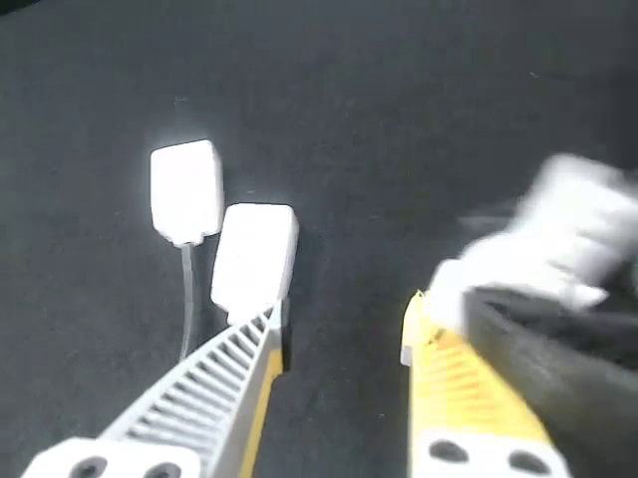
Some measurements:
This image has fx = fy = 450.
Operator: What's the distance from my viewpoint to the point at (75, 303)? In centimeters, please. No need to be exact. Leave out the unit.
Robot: 23
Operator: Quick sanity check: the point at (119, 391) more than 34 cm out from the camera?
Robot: No.
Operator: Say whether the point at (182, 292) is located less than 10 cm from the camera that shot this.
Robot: No.
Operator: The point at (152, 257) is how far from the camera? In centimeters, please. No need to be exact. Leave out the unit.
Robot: 24
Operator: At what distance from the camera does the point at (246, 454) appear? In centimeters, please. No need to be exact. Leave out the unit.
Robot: 9
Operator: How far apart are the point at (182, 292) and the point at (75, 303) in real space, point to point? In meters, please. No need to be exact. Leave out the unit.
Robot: 0.06
